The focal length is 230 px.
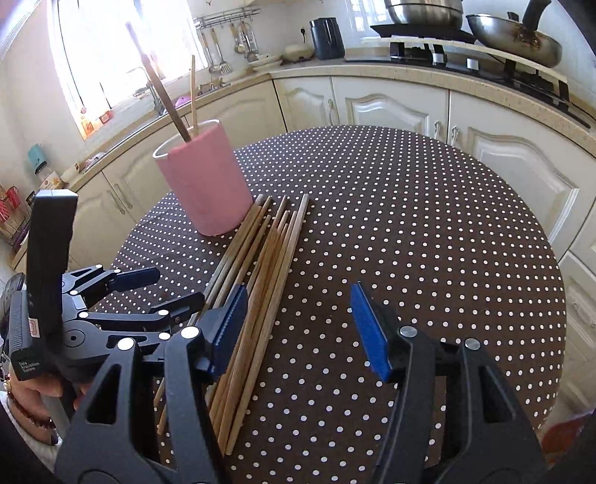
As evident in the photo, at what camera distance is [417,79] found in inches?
15.57

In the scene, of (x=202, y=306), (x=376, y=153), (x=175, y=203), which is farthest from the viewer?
(x=175, y=203)

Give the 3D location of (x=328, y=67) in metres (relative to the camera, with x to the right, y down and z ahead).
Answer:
(0.095, -0.518, 0.599)

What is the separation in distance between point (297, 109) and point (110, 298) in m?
0.96

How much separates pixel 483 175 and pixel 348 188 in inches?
7.35

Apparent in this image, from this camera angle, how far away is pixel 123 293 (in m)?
0.22

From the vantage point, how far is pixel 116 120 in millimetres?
956

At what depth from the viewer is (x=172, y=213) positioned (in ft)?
1.03

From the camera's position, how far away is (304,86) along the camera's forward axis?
0.77 meters

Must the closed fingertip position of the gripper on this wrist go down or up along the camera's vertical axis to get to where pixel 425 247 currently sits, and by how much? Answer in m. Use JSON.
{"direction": "up", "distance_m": 0.021}

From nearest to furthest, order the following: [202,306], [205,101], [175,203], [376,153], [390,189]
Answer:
1. [202,306]
2. [390,189]
3. [376,153]
4. [175,203]
5. [205,101]

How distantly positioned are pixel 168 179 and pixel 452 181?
316 millimetres

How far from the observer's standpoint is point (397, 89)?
1.536ft

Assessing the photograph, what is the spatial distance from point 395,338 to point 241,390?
117 millimetres

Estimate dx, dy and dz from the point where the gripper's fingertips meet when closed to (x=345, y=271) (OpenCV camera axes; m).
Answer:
(0.036, -0.002, 0.051)

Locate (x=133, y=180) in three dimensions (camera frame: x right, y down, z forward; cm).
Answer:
(-70.2, -21.0, 77.3)

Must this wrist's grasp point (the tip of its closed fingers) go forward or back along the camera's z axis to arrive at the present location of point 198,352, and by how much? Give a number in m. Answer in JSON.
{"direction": "back", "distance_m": 0.062}

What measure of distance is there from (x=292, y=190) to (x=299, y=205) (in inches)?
1.26

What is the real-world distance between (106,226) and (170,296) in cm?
94.5

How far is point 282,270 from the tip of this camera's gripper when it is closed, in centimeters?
6.4

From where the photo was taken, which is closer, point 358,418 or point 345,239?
point 358,418

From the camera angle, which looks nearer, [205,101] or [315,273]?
[315,273]

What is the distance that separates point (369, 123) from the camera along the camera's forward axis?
639mm

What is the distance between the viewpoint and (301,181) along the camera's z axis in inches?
11.35

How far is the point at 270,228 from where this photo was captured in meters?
0.24

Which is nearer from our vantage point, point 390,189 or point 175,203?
point 390,189

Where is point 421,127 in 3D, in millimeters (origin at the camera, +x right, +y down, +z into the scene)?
(314, -262, 485)
